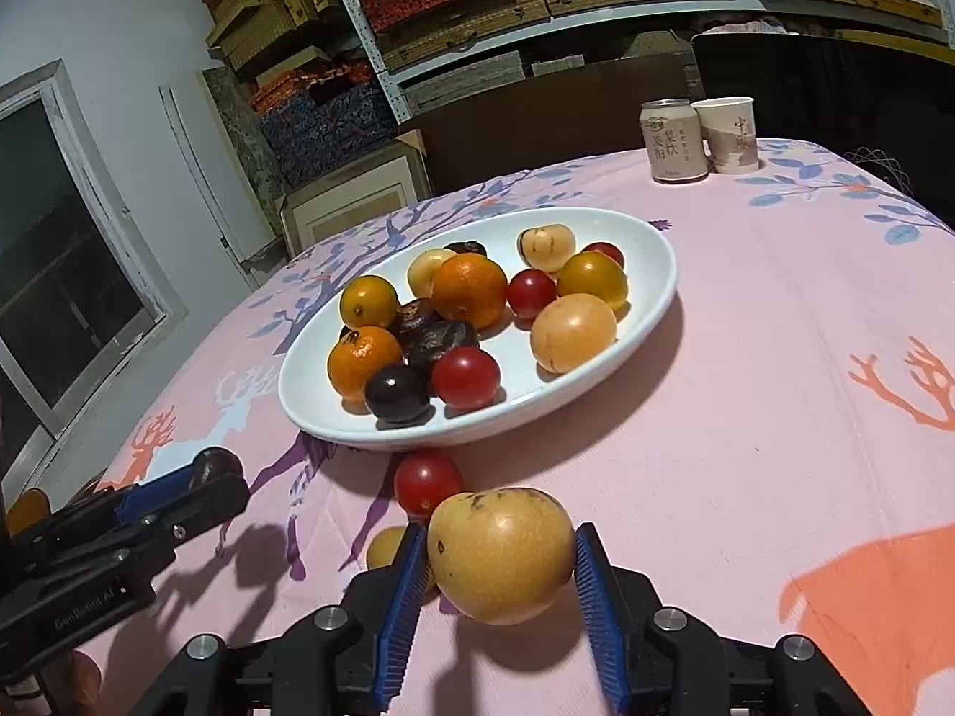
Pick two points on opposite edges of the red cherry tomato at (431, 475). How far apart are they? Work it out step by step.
Actual size ≈ 2.8 cm
Opposite edges: (398, 501), (452, 460)
Apparent size = √((452 − 398)² + (501 − 460)²) = 68 px
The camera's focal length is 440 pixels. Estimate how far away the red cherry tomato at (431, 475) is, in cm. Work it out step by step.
Distance from the camera = focal length × actual size / apparent size = 440 × 2.8 / 68 = 18.1 cm
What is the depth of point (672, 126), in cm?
35.1
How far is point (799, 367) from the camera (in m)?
0.18
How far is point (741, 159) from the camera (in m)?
0.36
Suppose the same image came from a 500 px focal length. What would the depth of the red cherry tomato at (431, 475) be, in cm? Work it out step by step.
Distance from the camera = focal length × actual size / apparent size = 500 × 2.8 / 68 = 20.6 cm
